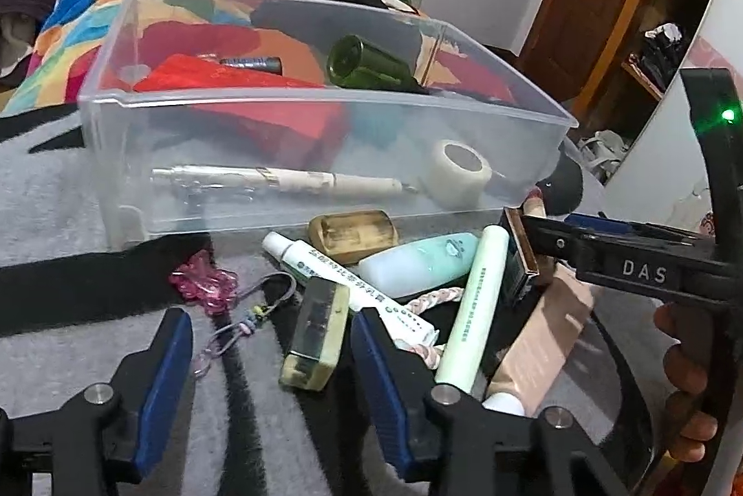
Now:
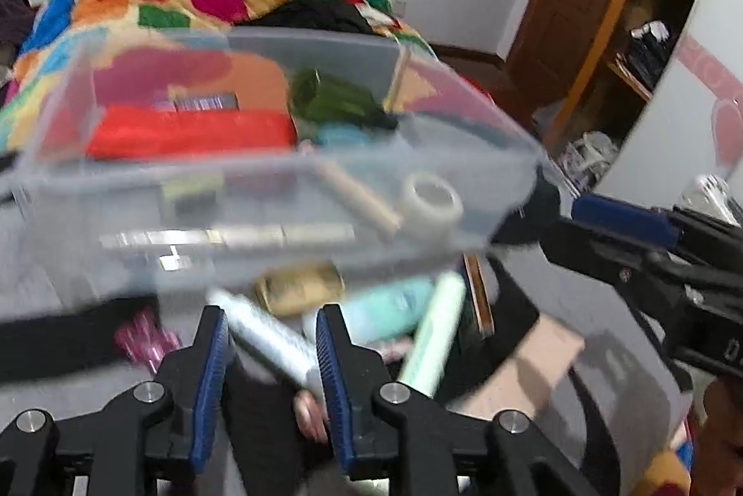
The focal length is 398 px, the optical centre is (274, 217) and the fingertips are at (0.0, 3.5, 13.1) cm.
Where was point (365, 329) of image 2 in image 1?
[422, 273]
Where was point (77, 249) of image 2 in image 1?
[131, 183]
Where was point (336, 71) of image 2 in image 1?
[373, 41]
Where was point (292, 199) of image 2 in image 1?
[340, 152]
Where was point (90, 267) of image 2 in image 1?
[143, 202]
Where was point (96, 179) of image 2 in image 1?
[168, 103]
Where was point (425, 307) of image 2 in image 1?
[473, 256]
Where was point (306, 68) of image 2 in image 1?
[347, 35]
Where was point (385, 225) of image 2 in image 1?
[425, 183]
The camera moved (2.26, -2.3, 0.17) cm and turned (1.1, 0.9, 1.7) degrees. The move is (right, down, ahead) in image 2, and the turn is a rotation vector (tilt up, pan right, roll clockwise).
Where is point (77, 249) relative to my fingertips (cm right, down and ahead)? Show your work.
Match in image 1: (131, 183)
Lens distortion: too large to triangulate
Estimated depth ≈ 14.5 cm
Right of the camera ≈ -7.9 cm
Down from the camera ≈ 1.3 cm
From the fingertips = (right, down, depth) - fingertips = (-7.9, 1.3, 14.5) - (0.0, 3.5, 13.1) = (-7.9, -2.2, 1.4) cm
Would closing now pinch that exact spot? no
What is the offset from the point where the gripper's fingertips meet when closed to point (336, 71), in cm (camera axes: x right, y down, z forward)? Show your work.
Match in image 1: (373, 41)
Lens distortion: too large to triangulate
Estimated depth ≈ 28.9 cm
Right of the camera ≈ 4.8 cm
Down from the camera ≈ -11.2 cm
From the fingertips = (right, down, depth) - fingertips = (4.8, -11.2, 28.9) - (0.0, 3.5, 13.1) = (4.8, -14.7, 15.8) cm
Would closing now pinch that exact spot? no
